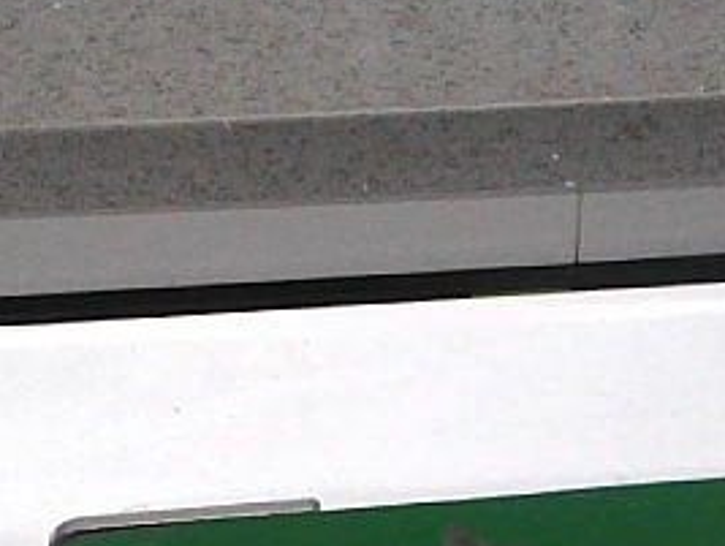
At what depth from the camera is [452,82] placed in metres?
0.544

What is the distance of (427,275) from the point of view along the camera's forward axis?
1.938 ft

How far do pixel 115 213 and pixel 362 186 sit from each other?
10.4cm

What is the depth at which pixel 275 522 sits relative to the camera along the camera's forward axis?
1.286 feet

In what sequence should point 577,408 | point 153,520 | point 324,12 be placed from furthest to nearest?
point 324,12 → point 577,408 → point 153,520

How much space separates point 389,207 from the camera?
56.4 cm

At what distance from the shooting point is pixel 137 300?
23.49 inches

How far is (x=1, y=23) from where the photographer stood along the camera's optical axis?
61.2 cm

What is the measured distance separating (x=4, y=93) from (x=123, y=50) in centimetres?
5.5

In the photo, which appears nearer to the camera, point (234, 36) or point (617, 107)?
point (617, 107)

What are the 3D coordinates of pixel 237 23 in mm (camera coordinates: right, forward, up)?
(-55, 598, 110)

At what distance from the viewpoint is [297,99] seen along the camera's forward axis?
54.0 centimetres

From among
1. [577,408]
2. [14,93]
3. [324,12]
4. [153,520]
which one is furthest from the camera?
[324,12]

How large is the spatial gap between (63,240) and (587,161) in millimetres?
223

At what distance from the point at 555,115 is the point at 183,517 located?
9.05 inches

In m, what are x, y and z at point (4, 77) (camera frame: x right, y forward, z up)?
(-0.148, 0.569, 0.081)

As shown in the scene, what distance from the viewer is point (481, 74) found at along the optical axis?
547 mm

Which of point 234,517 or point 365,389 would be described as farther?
point 365,389

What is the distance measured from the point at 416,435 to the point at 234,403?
7.7 centimetres

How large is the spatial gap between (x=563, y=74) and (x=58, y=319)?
9.68 inches

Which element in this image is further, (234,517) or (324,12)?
(324,12)

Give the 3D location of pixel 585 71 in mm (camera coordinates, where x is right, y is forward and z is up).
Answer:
(91, 544, 82)

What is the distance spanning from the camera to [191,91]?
1.807 feet
